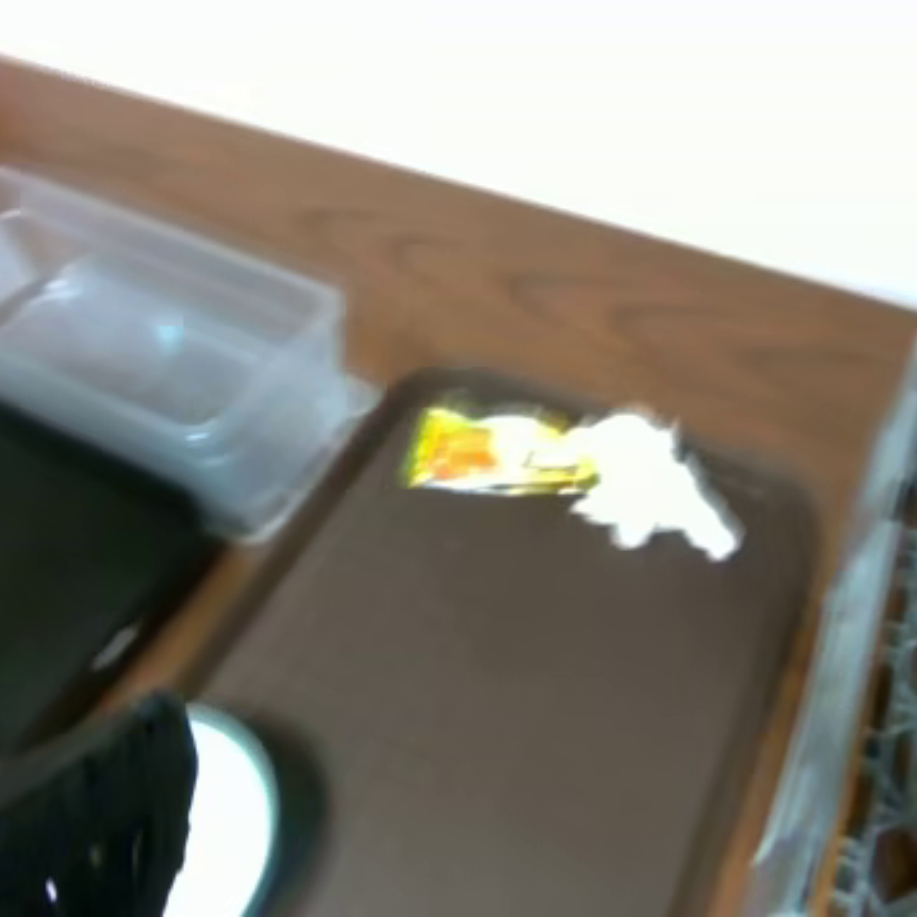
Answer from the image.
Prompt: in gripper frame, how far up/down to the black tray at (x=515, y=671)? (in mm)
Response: down 232 mm

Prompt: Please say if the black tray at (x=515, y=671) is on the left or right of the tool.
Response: left

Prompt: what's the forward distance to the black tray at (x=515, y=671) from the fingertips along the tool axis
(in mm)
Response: 300 mm

